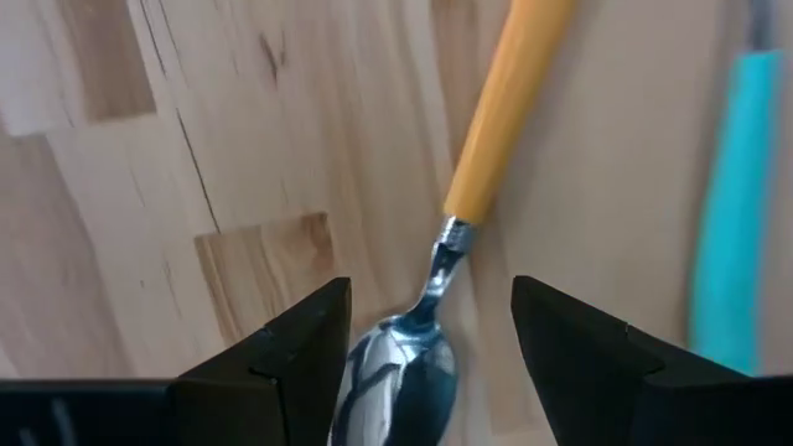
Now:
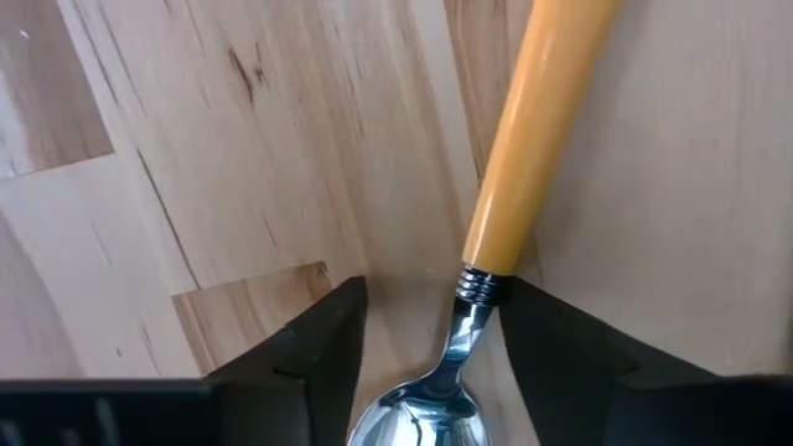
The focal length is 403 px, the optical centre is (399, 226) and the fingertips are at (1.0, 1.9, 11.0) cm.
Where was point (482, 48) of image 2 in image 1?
[457, 52]
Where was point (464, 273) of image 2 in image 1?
[443, 223]
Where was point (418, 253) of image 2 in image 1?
[402, 205]
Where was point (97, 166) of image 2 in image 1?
[140, 123]
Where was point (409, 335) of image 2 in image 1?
[393, 275]
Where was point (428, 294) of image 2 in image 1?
[410, 240]
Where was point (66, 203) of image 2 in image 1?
[111, 153]
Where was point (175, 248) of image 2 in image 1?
[201, 194]
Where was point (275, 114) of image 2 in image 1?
[293, 89]
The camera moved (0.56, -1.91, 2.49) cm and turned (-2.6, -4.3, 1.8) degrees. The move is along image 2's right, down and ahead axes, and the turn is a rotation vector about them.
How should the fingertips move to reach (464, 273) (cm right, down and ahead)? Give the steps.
Match in image 1: (443, 223)
Lens distortion: small
Without the rotation = (443, 223) rotated by (2.6, 4.3, -1.8) degrees = (474, 203)
Shift in y = 203 - 273 = -70 px
Pixels from centre = 203 - 226 = -23 px
Depth = (focal length * move down - pixels from centre * move ahead) / shift = (403 * (-1.91) - (-23) * 2.49) / (-70) = (-769.73 - (-57.27)) / (-70) = -712.46 / (-70) = 10.2 cm
Right of the camera = (x - centre x) * depth / focal length = (464 - 399) * 10.2 / 403 = 1.6 cm
Down from the camera = (y - centre y) * depth / focal length = (273 - 226) * 10.2 / 403 = 1.2 cm
Offset = (right, down, depth) - fingertips = (1.6, 1.2, 10.2) - (1.0, 1.9, 11.0) = (0.6, -0.7, -0.8) cm
Between the fingers? yes
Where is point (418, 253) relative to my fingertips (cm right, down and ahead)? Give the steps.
Match in image 1: (402, 205)
Lens distortion: small
Without the rotation = (402, 205) rotated by (2.6, 4.3, -1.8) degrees = (431, 186)
Shift in y = 186 - 253 = -67 px
Pixels from centre = 186 - 226 = -40 px
Depth = (focal length * move down - pixels from centre * move ahead) / shift = (403 * (-1.91) - (-40) * 2.49) / (-67) = (-769.73 - (-99.6)) / (-67) = -670.13 / (-67) = 10.0 cm
Right of the camera = (x - centre x) * depth / focal length = (418 - 399) * 10.0 / 403 = 0.5 cm
Down from the camera = (y - centre y) * depth / focal length = (253 - 226) * 10.0 / 403 = 0.7 cm
Offset = (right, down, depth) - fingertips = (0.5, 0.7, 10.0) - (1.0, 1.9, 11.0) = (-0.5, -1.2, -1.0) cm
Between the fingers? maybe
